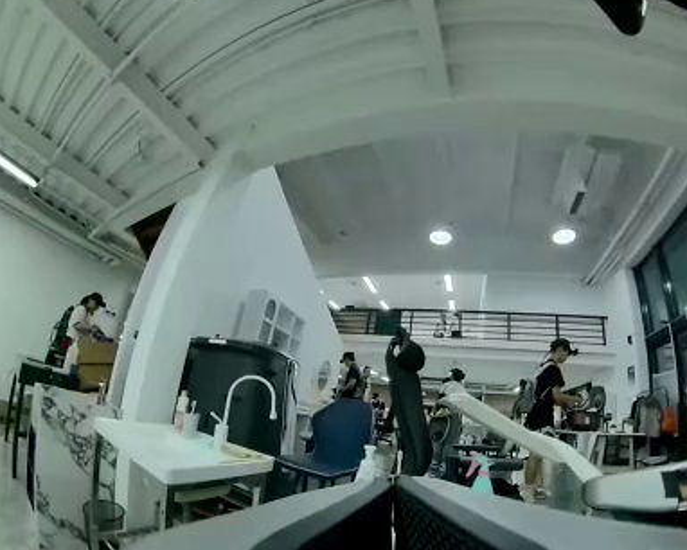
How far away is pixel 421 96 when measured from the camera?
57.45 inches

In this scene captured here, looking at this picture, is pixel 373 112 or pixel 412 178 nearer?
pixel 373 112

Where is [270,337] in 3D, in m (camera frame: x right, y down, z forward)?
(-0.840, 0.678, 3.042)

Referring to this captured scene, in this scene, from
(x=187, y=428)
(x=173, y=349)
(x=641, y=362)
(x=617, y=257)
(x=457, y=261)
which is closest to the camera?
(x=187, y=428)

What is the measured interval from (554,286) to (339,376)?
5564mm

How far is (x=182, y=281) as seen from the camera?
155.3 centimetres

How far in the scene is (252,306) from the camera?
3.029m

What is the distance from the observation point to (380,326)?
22.030 feet

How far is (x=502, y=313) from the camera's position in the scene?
5622mm

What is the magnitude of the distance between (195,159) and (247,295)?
4.970 ft

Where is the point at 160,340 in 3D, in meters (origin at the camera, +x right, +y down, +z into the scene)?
(-1.014, 0.308, 1.374)

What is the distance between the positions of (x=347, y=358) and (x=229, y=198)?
3208 mm

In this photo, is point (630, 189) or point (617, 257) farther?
point (617, 257)

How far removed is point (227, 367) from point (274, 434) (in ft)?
1.566

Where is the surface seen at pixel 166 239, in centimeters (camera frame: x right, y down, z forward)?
(-159.0, -37.1, 237.2)

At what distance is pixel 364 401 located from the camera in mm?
1568

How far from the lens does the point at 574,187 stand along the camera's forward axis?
3899mm

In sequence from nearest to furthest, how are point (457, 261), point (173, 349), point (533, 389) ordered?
point (173, 349)
point (533, 389)
point (457, 261)

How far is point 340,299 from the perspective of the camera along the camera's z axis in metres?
7.544

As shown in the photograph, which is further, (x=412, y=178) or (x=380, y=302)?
(x=380, y=302)

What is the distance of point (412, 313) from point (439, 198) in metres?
2.816

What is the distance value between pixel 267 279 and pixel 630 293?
7003 mm

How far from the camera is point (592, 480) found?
105 millimetres
